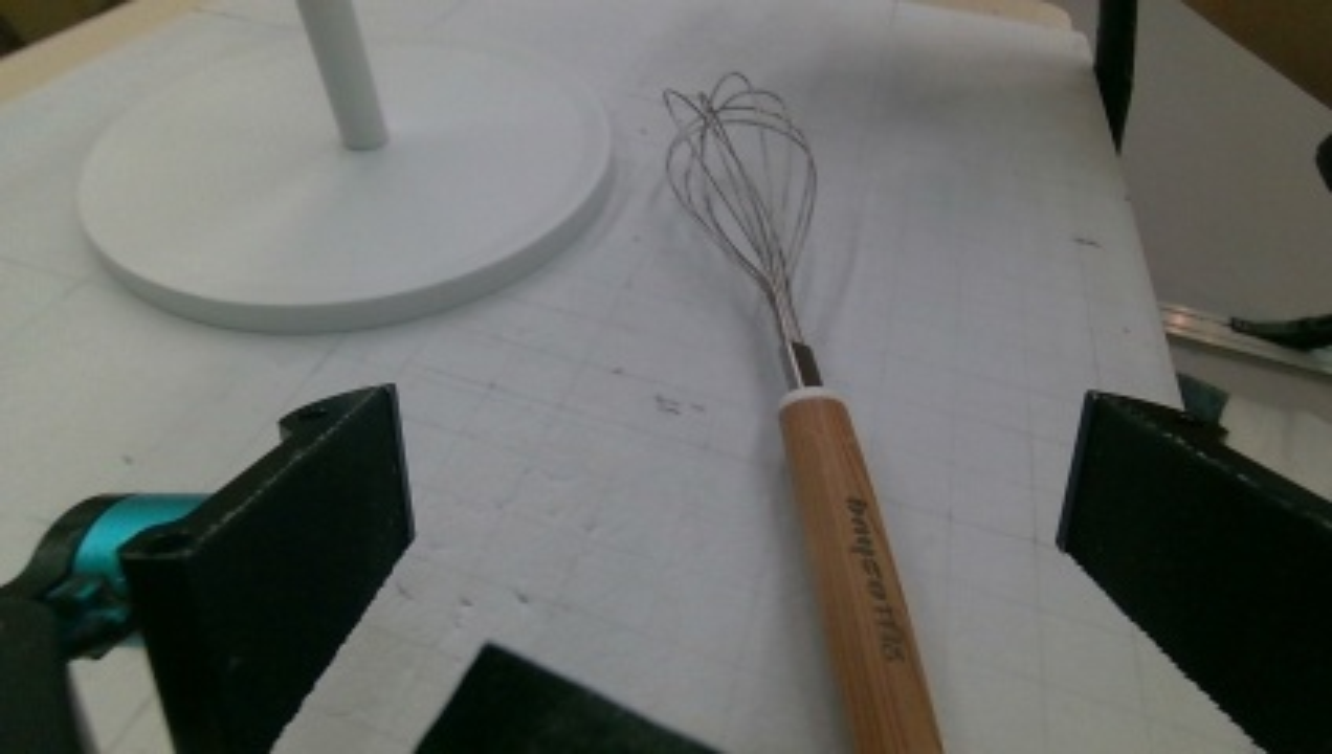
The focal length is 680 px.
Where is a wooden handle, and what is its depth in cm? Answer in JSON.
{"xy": [868, 620], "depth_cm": 15.2}
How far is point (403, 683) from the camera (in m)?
0.16
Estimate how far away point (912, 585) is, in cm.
18.0
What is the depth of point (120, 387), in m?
0.21
